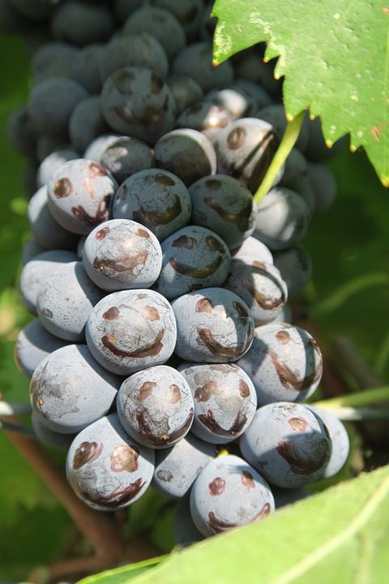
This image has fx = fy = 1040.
the grape at (109,465) depth from viewpoint: 0.233 metres
estimated width of the grape at (109,465): 0.020 metres
width across the green stem at (280,156): 0.003 metres
